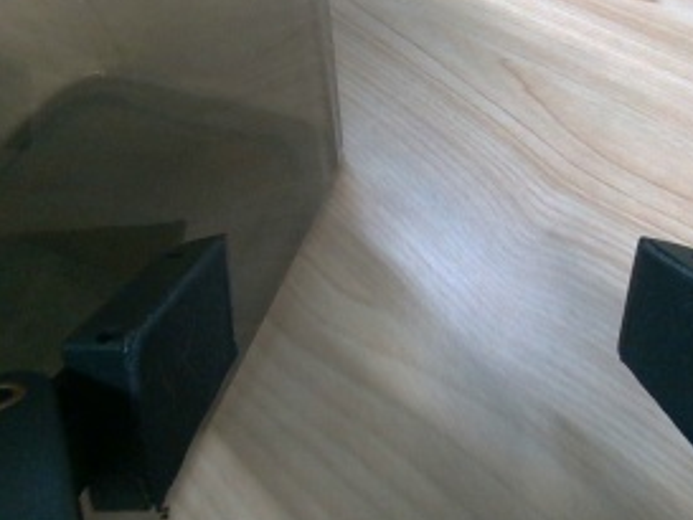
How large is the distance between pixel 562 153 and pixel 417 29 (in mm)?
76

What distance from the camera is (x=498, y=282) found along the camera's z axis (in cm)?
14.7

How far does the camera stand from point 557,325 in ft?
0.454

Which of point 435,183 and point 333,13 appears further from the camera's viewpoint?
point 333,13

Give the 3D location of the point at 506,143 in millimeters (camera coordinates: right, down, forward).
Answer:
(50, -36, 169)

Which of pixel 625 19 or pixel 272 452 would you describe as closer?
pixel 272 452

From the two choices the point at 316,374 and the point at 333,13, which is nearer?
the point at 316,374

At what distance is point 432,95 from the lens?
184 mm

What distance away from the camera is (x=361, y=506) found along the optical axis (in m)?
0.126

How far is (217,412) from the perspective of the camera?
143 millimetres

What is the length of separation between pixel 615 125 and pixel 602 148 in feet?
0.034

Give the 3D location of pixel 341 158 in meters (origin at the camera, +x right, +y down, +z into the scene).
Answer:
(-0.001, -0.033, 0.176)

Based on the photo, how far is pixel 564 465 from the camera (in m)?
0.123

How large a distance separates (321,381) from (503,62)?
12.5 cm

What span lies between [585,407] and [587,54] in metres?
0.121

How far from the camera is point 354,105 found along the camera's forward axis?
0.187m

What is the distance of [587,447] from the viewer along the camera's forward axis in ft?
0.406
